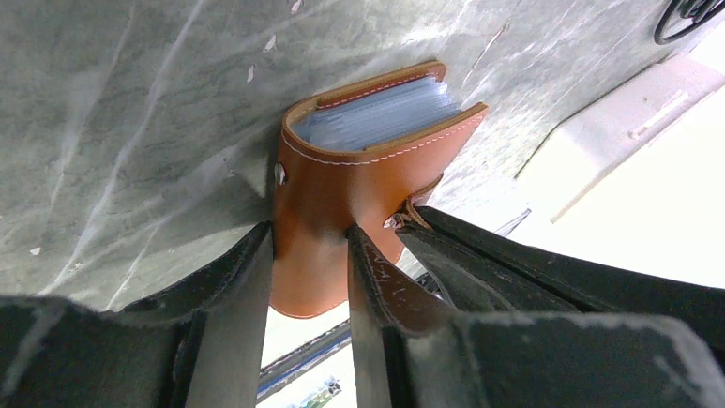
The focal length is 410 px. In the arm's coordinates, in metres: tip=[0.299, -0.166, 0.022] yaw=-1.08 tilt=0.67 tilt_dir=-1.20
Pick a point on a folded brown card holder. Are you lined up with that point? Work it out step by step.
Folded brown card holder: pixel (345, 173)
Where the gripper would land if it went straight down: (311, 232)
Gap right in the picture: about 0.006 m
Gap up in the picture: about 0.041 m
Picture right, in the arm's axes = (cos(yaw), sin(yaw)) = (cos(-1.08), sin(-1.08)) = (0.471, -0.882)
Picture up, in the arm's axes = (-sin(yaw), cos(yaw)) = (0.882, 0.471)
Move = gap right * picture right + gap up * picture up = 0.006 * (0.471, -0.882) + 0.041 * (0.882, 0.471) = (0.039, 0.014) m
New position = tip + move = (0.299, -0.166) + (0.039, 0.014) = (0.338, -0.152) m
Distance to move = sqrt(0.039^2 + 0.014^2) = 0.041 m
Lined up (within 0.02 m)? 0.041 >= 0.02, so no
